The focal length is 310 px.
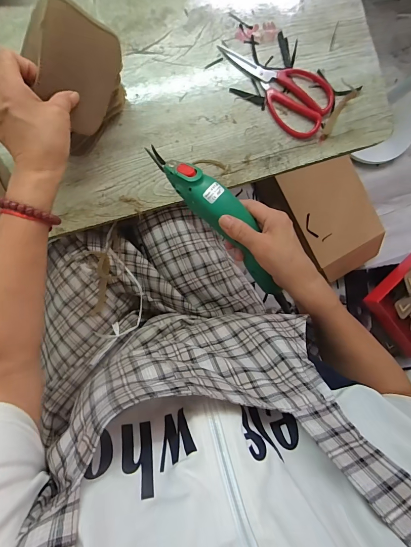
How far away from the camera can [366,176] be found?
1.136 m

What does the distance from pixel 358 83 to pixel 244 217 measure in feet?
1.119

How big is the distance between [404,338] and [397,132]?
2.231 feet

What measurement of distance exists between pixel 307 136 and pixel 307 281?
10.50 inches

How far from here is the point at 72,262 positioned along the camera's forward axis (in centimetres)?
46.4

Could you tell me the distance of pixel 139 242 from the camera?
0.503 m

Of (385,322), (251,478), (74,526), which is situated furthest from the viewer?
(385,322)

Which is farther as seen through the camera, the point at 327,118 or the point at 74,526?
the point at 327,118

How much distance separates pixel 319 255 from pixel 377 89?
520mm

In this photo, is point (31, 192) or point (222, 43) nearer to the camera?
point (31, 192)

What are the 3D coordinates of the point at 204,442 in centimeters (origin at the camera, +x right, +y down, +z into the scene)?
(-0.1, 11.9, 21.7)

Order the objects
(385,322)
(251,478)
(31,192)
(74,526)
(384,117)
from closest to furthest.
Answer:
(74,526), (251,478), (31,192), (384,117), (385,322)

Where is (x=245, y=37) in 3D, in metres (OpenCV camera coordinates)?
(0.062, -0.367, 0.483)

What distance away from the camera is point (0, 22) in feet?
1.409

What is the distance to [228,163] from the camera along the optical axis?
47.4 cm

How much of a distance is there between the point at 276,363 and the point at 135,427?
0.132m

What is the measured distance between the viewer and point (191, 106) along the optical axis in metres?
0.466

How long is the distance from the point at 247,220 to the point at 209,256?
5.80 inches

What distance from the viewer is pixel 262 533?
6.81 inches

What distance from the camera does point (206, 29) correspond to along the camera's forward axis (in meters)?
0.473

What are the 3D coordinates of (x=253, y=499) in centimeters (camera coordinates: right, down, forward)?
(3.0, 13.9, 19.0)

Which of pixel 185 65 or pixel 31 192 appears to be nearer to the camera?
pixel 31 192

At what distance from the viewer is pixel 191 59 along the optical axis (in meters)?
0.467
